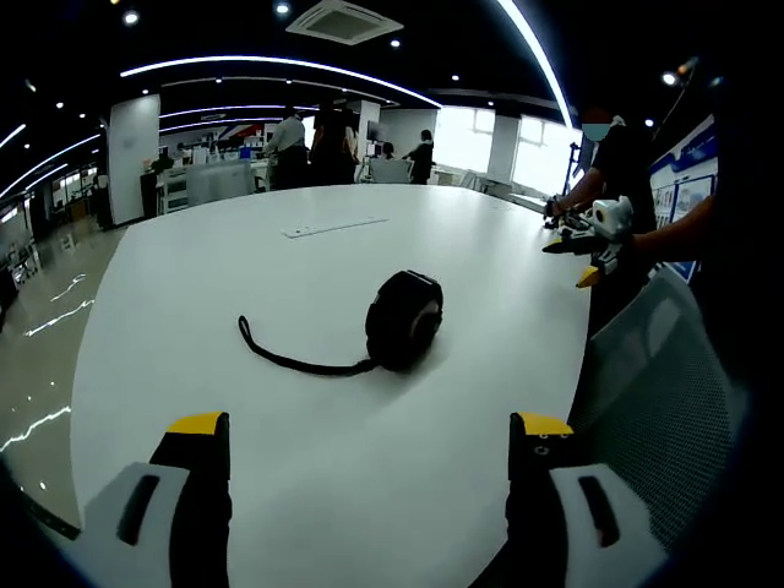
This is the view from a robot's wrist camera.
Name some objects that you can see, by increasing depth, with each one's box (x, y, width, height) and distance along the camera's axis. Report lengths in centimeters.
black tape measure: [238, 271, 205, 105]; 22.5 cm
gray mesh chair: [369, 158, 44, 26]; 164.3 cm
white pillar: [486, 114, 35, 70]; 451.8 cm
gray mesh chair: [459, 170, 19, 20]; 521.4 cm

